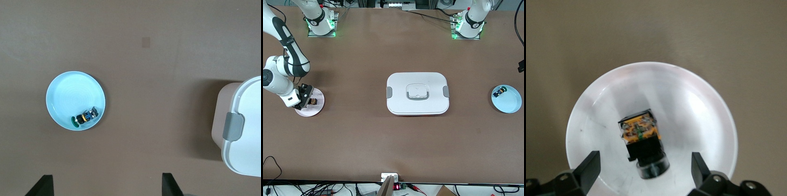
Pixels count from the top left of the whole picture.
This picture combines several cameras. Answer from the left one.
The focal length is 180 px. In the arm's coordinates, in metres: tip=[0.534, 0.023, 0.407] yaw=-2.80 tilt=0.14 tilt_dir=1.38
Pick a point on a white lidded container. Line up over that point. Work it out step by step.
White lidded container: pixel (252, 129)
Going straight down, the gripper lands at: (126, 100)
Gap right in the picture ≈ 0.293 m
Gap up in the picture ≈ -0.047 m
Picture right, in the arm's axes = (cos(yaw), sin(yaw)) = (cos(-2.80), sin(-2.80)) = (-0.942, -0.335)
Picture up, in the arm's axes = (-sin(yaw), cos(yaw)) = (0.335, -0.942)
Move = gap right × picture right + gap up × picture up = 0.293 × (-0.942, -0.335) + (-0.047) × (0.335, -0.942) = (-0.292, -0.054) m
Target = tip + move = (0.534, 0.023) + (-0.292, -0.054) = (0.242, -0.031) m
Distance to move = √((-0.292)² + (-0.054)²) = 0.297 m
Lined up before the move (within 0.02 m)? 0.297 ≥ 0.02, so no
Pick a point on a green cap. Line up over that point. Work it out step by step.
Green cap: pixel (85, 118)
Going straight down, the gripper lands at: (126, 100)
Gap right in the picture ≈ -0.121 m
Gap up in the picture ≈ -0.047 m
Picture right, in the arm's axes = (cos(yaw), sin(yaw)) = (cos(-2.80), sin(-2.80)) = (-0.942, -0.335)
Picture up, in the arm's axes = (-sin(yaw), cos(yaw)) = (0.335, -0.942)
Move = gap right × picture right + gap up × picture up = -0.121 × (-0.942, -0.335) + (-0.047) × (0.335, -0.942) = (0.098, 0.085) m
Target = tip + move = (0.534, 0.023) + (0.098, 0.085) = (0.632, 0.108) m
Distance to move = √(0.098² + 0.085²) = 0.130 m
Lined up before the move (within 0.02 m)? 0.130 ≥ 0.02, so no
